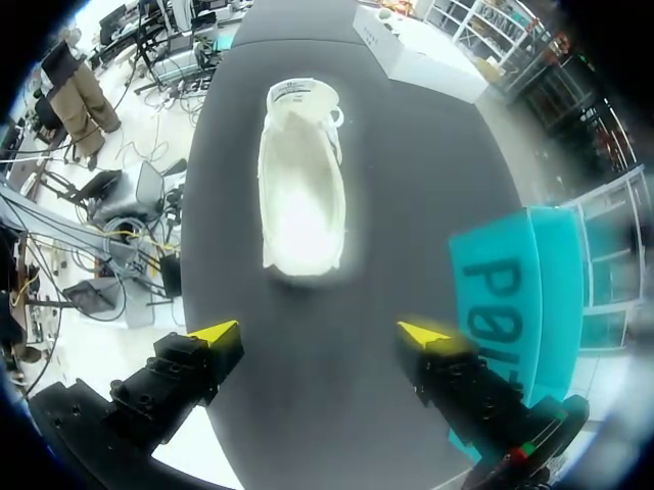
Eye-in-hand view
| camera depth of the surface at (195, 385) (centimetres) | 5.7 |
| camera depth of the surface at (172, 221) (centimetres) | 85.4 |
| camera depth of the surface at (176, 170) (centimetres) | 101.5 |
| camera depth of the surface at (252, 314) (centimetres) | 24.8 |
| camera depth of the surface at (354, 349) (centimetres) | 25.3 |
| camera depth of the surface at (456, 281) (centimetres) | 28.1 |
